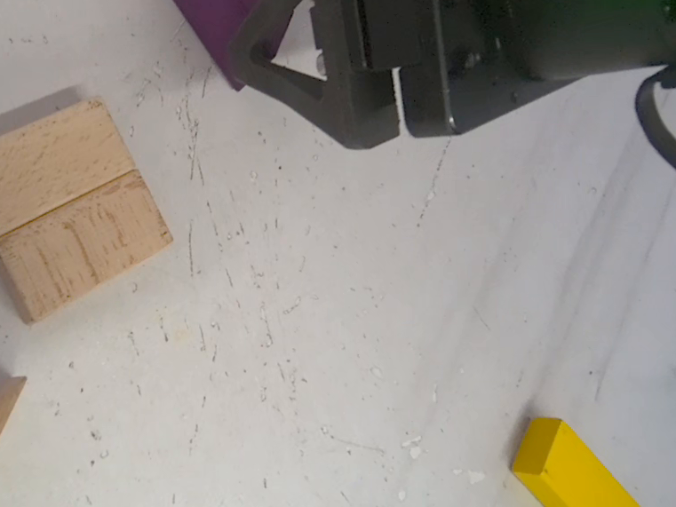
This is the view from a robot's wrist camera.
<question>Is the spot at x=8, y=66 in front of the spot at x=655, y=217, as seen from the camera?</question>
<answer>Yes</answer>
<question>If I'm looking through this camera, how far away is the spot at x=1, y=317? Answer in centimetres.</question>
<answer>18.2</answer>
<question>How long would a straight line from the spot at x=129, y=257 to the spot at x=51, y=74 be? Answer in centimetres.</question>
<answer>7.5</answer>
